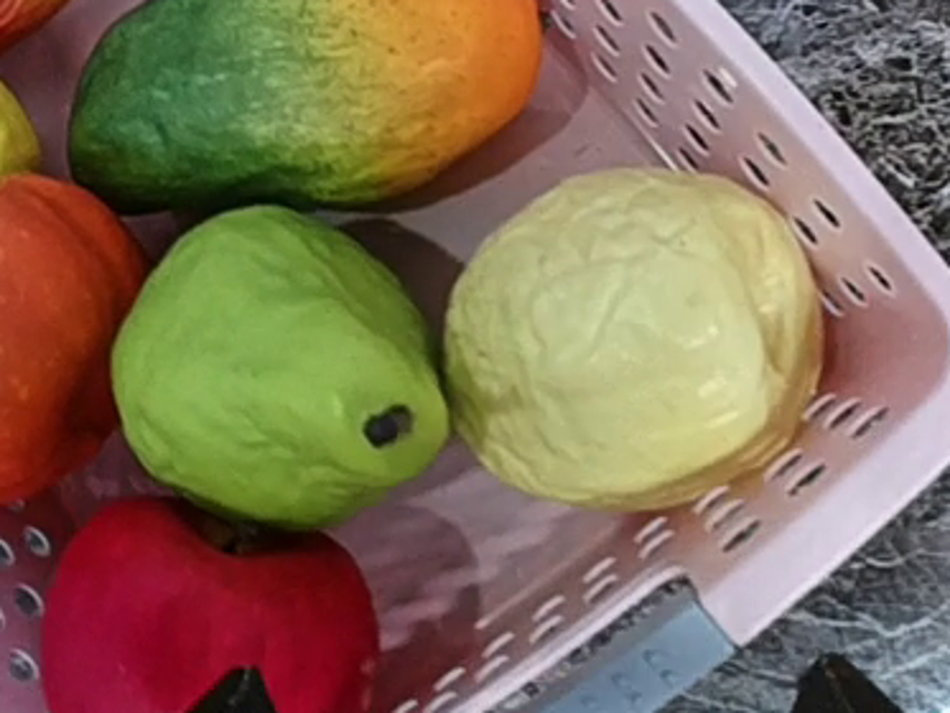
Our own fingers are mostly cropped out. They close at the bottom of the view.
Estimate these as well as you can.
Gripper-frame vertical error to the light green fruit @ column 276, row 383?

Around 0.9 cm up, I think.

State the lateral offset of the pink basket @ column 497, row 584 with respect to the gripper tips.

Roughly 0.8 cm left for the pink basket @ column 497, row 584.

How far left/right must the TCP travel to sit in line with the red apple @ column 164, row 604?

6.9 cm left, more or less.

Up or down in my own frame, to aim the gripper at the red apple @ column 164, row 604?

In the gripper's own frame, the vertical direction toward the red apple @ column 164, row 604 is down.

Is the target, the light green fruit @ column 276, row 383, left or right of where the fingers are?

I'd say left.

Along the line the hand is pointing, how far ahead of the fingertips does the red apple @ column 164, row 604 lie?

Approximately 4.3 cm.

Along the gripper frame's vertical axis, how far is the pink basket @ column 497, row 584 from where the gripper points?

In the gripper frame, the vertical correction needed to align with the pink basket @ column 497, row 584 is 7.5 cm down.

